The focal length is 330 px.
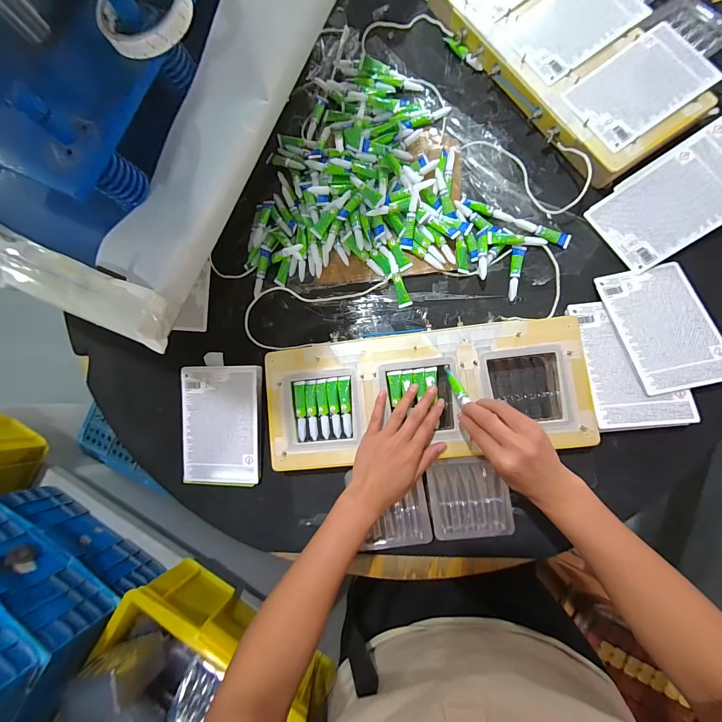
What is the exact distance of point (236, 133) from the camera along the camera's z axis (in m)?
0.378

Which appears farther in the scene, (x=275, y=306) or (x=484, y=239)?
(x=275, y=306)

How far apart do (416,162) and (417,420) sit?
0.383 metres

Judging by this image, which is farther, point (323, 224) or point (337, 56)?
point (337, 56)

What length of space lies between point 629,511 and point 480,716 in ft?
1.137

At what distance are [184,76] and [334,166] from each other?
0.668 ft

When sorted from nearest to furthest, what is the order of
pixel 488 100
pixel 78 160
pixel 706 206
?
1. pixel 78 160
2. pixel 706 206
3. pixel 488 100

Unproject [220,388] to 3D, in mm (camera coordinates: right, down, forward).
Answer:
(-207, 41, 481)

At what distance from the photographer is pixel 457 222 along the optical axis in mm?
483

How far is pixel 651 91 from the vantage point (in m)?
0.443

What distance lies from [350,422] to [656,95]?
1.993ft

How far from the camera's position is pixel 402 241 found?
48.2cm

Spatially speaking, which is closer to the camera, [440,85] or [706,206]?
[706,206]

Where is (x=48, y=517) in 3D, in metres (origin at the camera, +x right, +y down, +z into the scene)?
(-0.621, 0.311, 0.649)

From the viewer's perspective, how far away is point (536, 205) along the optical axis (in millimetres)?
483

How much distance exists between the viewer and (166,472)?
0.501 metres

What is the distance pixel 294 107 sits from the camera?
0.554m

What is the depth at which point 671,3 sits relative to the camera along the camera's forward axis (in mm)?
482

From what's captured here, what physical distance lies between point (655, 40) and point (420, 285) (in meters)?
0.456

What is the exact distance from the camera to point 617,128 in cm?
44.4

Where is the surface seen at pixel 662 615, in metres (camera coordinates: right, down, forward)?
(0.271, 0.228, 0.293)

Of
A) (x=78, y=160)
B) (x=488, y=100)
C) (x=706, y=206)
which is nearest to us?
(x=78, y=160)

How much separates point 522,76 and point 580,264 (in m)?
0.287
